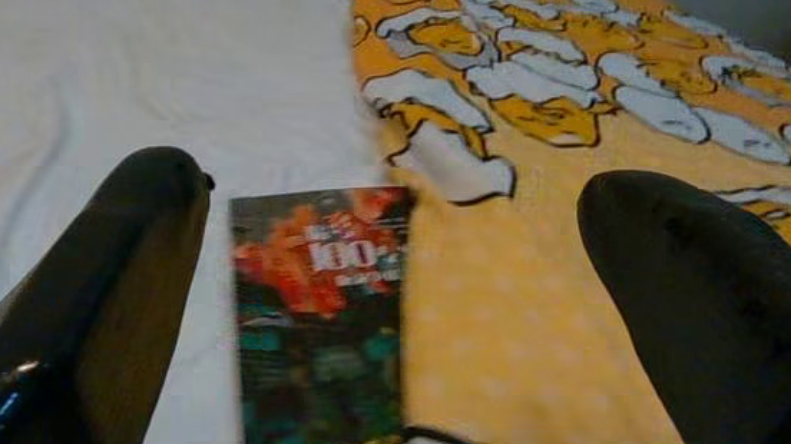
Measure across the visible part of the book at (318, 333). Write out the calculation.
Physical span ≈ 9.4 cm
Edge pixels: (238, 338), (400, 329)
Apparent span = √((400 - 238)² + (338 - 329)²) = 162 px
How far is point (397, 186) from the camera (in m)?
0.45
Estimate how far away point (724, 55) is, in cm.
94.2
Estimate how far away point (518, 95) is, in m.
0.65
